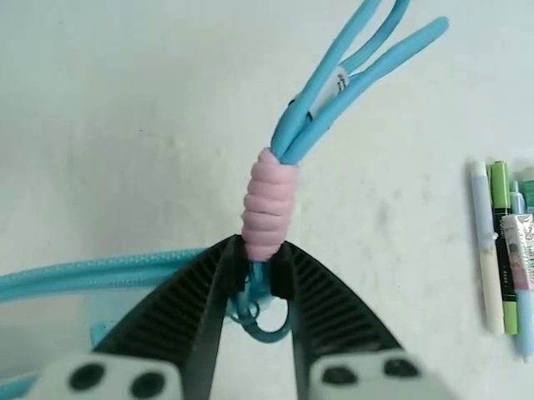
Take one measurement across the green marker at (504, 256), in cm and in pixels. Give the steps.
Physical size: about 13.9 cm
Edge pixels: (498, 161), (510, 334)
Size in the image = sqrt((510 - 498)^2 + (334 - 161)^2) = 173 px
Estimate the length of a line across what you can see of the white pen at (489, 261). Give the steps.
Physical size: about 14.1 cm
Edge pixels: (478, 161), (497, 334)
Size in the image = sqrt((497 - 478)^2 + (334 - 161)^2) = 174 px
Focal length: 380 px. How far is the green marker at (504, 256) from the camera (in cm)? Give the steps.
Depth = focal length * physical size / size in the image = 380 * 13.9 / 173 = 30.5 cm
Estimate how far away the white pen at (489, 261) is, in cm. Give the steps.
Depth = focal length * physical size / size in the image = 380 * 14.1 / 174 = 30.8 cm
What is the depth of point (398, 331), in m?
0.31
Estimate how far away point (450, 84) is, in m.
0.33
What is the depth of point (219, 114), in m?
0.33
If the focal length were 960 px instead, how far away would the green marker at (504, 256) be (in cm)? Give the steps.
Depth = focal length * physical size / size in the image = 960 * 13.9 / 173 = 77.1 cm
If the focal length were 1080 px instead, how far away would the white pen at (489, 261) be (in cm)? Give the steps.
Depth = focal length * physical size / size in the image = 1080 * 14.1 / 174 = 87.5 cm
